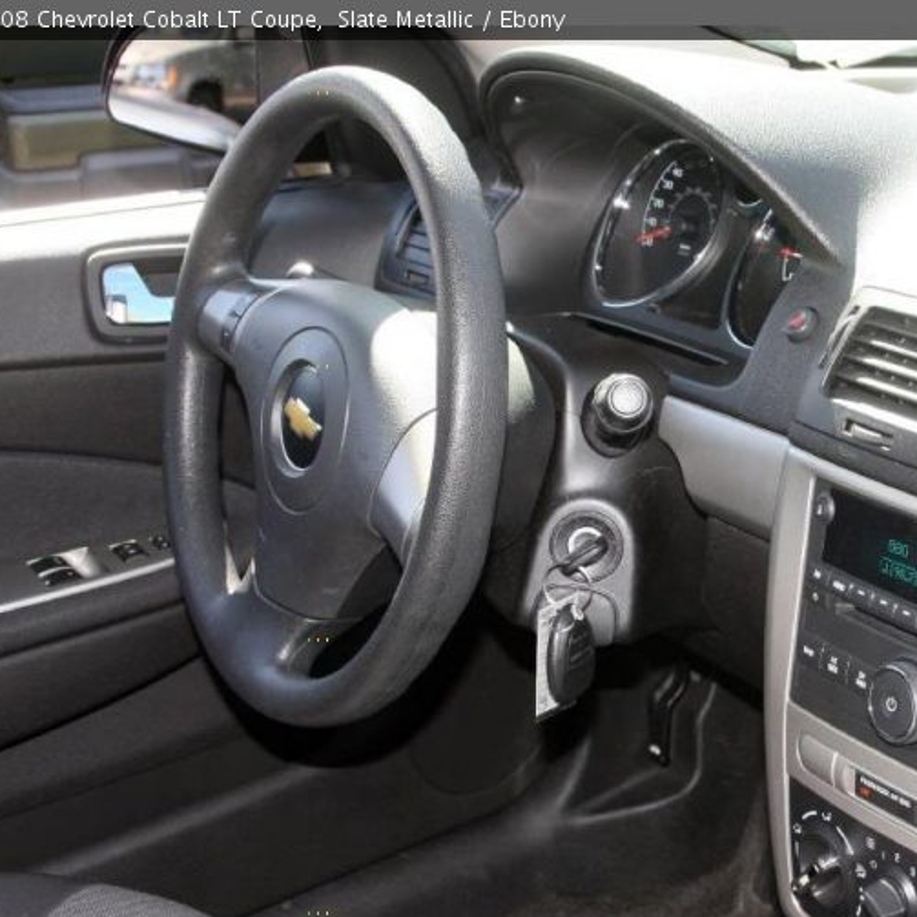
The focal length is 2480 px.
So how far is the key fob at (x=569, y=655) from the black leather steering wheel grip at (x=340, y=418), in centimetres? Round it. around 20 cm
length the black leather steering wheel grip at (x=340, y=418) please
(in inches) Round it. around 14 in
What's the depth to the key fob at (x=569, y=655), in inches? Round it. around 57 in
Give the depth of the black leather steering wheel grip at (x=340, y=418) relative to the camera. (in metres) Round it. around 1.35 m
